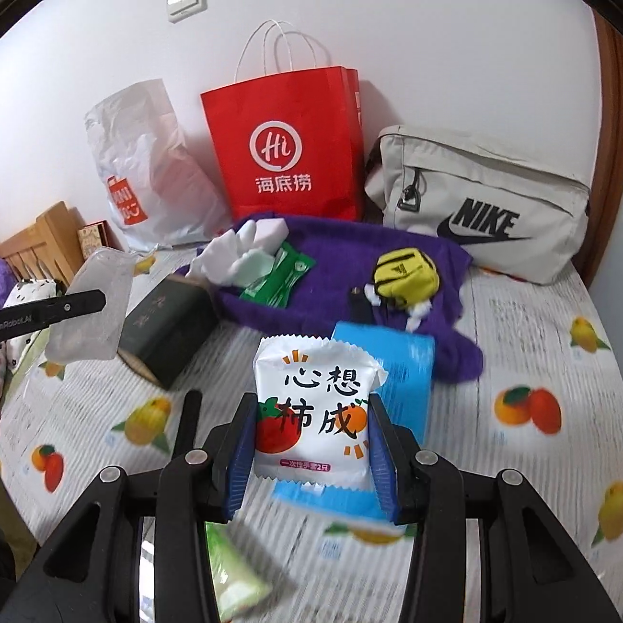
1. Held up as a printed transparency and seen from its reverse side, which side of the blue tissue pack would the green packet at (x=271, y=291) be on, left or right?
right
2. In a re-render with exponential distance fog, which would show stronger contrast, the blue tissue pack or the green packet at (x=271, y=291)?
the blue tissue pack
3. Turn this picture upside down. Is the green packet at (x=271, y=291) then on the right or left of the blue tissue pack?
right
